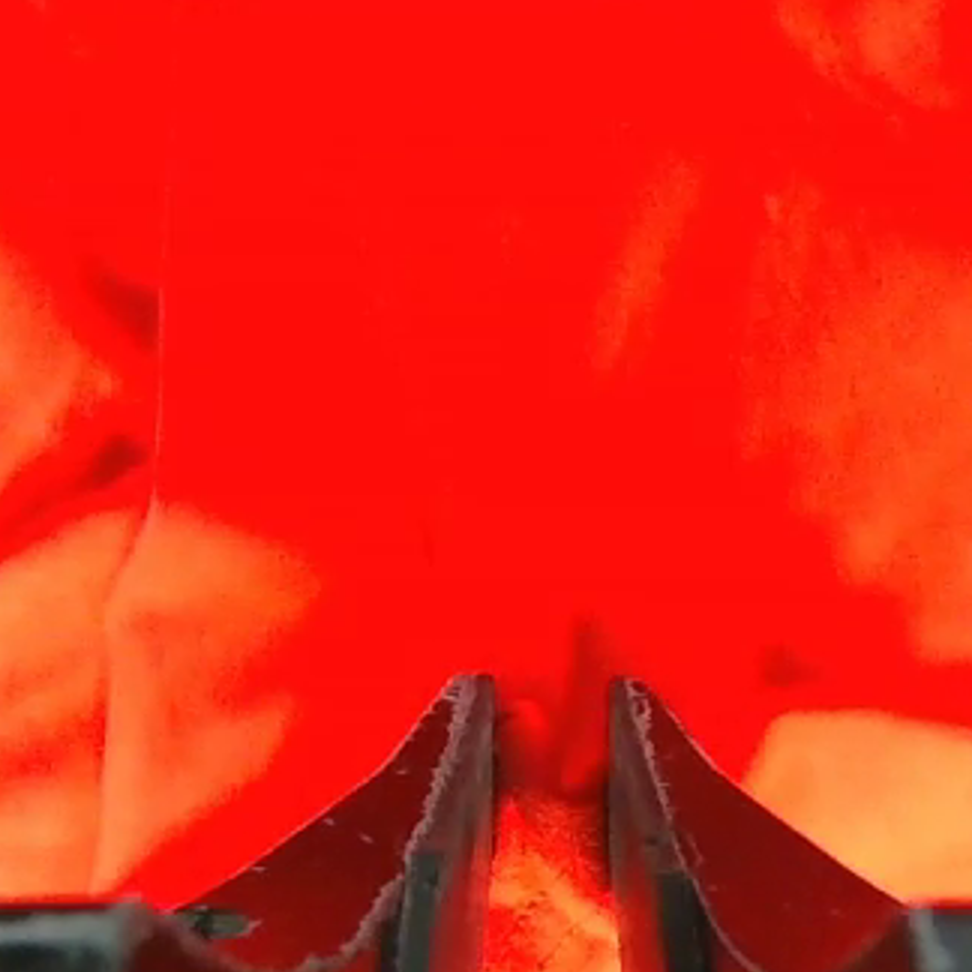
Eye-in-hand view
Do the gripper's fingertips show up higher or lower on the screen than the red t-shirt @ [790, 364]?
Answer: The gripper's fingertips are lower in the image.
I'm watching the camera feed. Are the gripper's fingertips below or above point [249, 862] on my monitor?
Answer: In the photo, the gripper's fingertips are above point [249, 862].
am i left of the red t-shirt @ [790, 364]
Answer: Yes.
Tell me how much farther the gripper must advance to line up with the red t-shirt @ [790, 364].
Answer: The red t-shirt @ [790, 364] is 34mm ahead.
